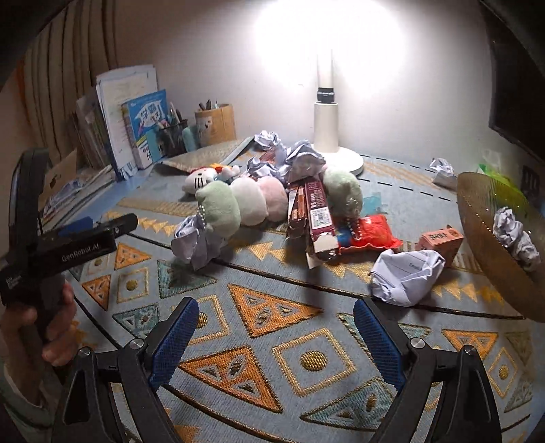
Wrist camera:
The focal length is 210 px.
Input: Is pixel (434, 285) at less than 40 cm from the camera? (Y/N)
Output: Y
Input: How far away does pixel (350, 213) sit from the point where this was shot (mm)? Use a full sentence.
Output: From the viewpoint of this photo, pixel (350, 213) is 190 mm away.
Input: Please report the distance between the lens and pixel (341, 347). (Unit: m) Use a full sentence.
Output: The camera is separated from pixel (341, 347) by 0.137 m.
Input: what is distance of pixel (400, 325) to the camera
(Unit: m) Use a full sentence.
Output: The camera sees pixel (400, 325) at a depth of 0.141 m.
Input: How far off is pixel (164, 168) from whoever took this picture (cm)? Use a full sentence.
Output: Along the camera's viewing axis, pixel (164, 168) is 42.0 cm out.
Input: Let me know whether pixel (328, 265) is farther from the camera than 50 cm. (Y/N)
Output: N
